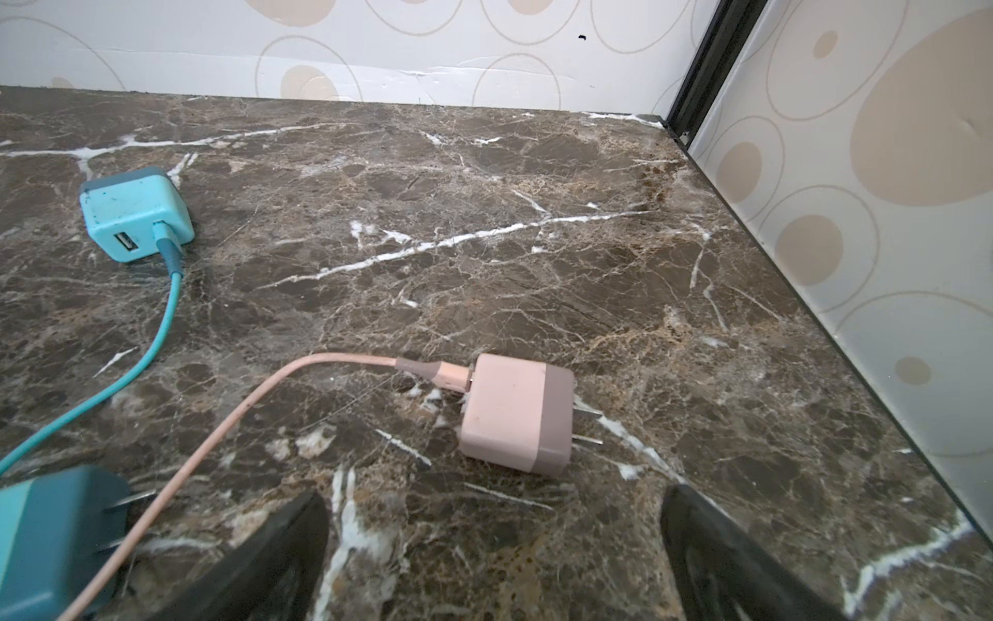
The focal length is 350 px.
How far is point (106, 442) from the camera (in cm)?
14.9
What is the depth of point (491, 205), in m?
0.27
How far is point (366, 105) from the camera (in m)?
0.34
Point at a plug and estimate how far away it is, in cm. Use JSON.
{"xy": [129, 201], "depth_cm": 19.4}
